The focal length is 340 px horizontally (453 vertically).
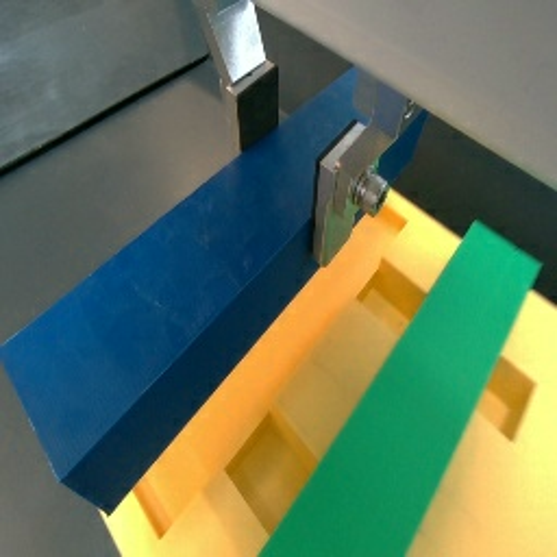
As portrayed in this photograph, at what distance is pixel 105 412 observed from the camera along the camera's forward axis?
3.38 inches

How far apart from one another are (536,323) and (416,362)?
0.322 feet

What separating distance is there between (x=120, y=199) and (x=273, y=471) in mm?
240

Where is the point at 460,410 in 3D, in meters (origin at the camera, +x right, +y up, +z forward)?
(0.079, -0.042, 0.141)

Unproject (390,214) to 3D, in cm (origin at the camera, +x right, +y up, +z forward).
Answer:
(8.4, 3.4, 24.2)

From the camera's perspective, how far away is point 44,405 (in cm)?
8.6

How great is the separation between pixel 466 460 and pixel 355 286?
91mm

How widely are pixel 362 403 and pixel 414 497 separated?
0.032 meters

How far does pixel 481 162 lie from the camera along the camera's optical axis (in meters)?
0.265

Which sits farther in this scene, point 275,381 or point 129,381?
point 275,381

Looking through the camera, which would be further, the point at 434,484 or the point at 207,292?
the point at 434,484

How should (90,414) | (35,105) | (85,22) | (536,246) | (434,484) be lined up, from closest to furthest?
(90,414) → (434,484) → (536,246) → (35,105) → (85,22)

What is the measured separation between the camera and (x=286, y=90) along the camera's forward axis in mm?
386

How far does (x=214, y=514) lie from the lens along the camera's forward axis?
0.147 meters

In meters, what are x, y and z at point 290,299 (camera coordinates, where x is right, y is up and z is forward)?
(0.007, -0.006, 0.137)

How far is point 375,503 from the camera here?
125mm

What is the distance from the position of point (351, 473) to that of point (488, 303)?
0.098 m

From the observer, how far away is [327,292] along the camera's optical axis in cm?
21.2

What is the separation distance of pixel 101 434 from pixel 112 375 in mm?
12

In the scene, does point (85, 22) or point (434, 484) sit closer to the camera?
point (434, 484)

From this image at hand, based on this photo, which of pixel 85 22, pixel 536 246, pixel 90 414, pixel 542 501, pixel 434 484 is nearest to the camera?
pixel 90 414

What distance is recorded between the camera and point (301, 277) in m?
0.136

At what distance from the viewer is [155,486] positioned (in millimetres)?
158
